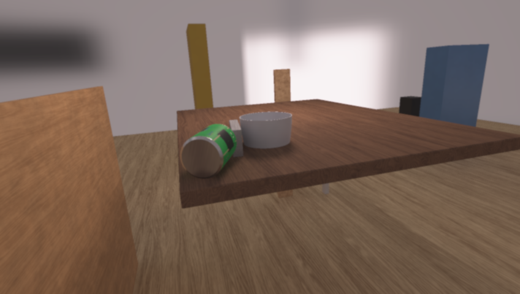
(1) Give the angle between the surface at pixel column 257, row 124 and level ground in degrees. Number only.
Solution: 88
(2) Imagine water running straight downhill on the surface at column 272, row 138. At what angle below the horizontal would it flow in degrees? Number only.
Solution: 83
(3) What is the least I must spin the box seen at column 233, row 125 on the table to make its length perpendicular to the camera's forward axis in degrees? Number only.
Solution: 82
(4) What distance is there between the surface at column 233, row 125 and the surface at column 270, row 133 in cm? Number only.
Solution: 8.4
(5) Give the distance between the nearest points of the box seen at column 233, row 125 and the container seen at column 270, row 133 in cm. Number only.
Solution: 0.5
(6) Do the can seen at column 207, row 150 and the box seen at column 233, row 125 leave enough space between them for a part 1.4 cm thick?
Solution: no
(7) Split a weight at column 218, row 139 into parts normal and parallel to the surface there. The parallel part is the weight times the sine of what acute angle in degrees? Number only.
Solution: 44
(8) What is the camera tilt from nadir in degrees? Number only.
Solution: 74
